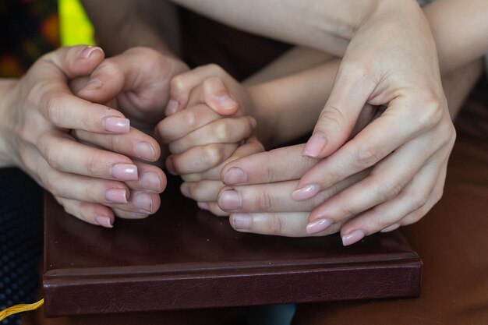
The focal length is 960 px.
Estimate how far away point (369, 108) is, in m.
0.640
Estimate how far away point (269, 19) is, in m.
0.747
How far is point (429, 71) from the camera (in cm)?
63.3
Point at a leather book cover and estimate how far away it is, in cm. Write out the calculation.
Position in the image: (208, 265)
Endpoints: (46, 259), (420, 268)
Size in the image = √((420 − 46)² + (268 − 259)²) = 374 px
Actual size ≈ 23.5 cm
Depth = focal length × actual size / size in the image = 960 × 23.5 / 374 = 60.3 cm
